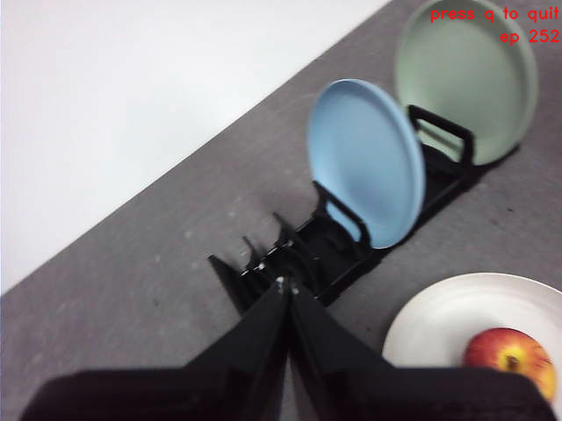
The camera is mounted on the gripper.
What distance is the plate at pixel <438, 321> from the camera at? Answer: 42.0 centimeters
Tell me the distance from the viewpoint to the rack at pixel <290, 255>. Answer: 53.3 centimeters
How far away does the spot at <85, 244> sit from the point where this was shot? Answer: 77.5 centimeters
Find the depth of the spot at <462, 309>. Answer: 41.8 centimeters
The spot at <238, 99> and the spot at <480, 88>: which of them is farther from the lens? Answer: the spot at <238, 99>
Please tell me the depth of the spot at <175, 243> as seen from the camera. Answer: 67.5 centimeters
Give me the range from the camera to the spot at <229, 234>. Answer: 63.6 centimeters
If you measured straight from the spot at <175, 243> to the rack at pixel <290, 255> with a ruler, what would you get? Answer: 23.8 centimeters
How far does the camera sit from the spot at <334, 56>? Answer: 83.1 centimeters
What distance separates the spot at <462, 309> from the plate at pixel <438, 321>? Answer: 2.8 centimeters
